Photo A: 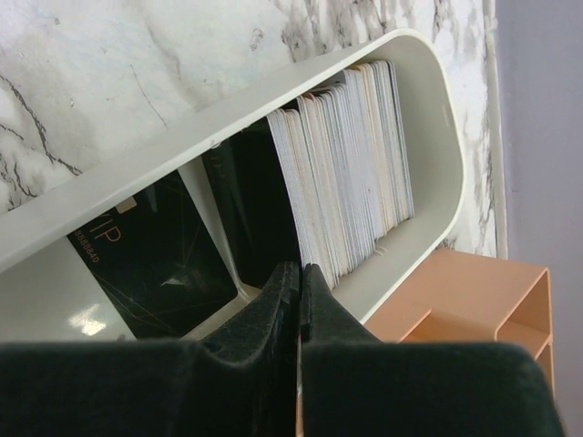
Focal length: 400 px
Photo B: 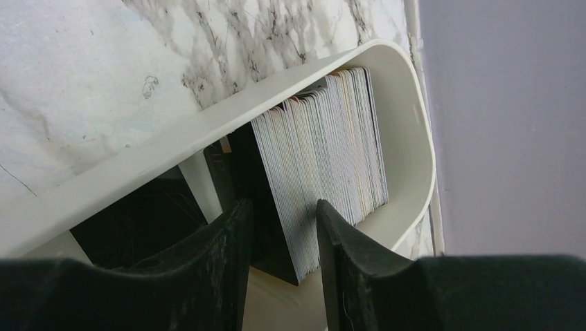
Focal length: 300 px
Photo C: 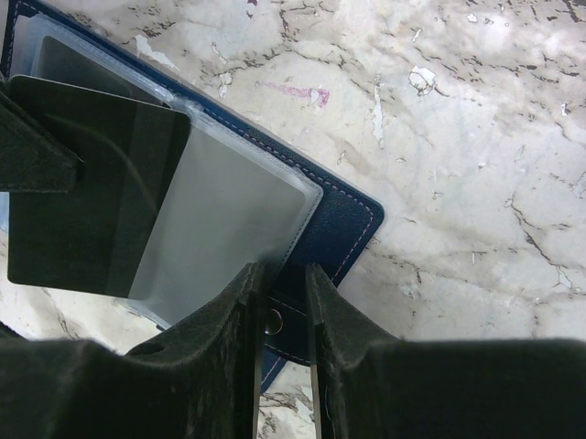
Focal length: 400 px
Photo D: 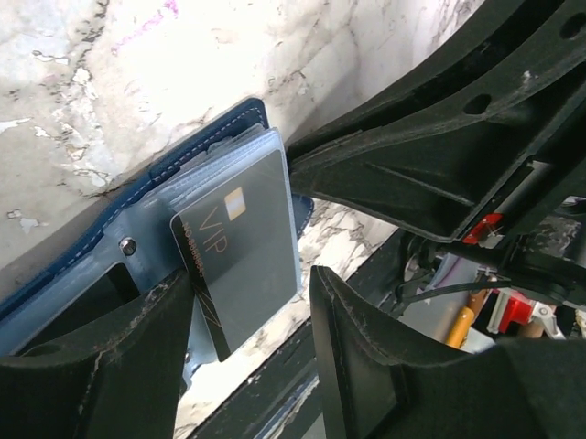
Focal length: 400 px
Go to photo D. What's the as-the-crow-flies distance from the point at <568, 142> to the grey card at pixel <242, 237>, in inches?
5.0 inches.
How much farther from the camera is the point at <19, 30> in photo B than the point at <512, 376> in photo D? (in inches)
3.4 inches.
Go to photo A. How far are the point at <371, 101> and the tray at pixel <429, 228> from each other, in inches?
2.8 inches.
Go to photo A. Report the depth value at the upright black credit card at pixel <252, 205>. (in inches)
7.1 inches.
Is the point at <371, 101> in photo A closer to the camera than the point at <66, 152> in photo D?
No.
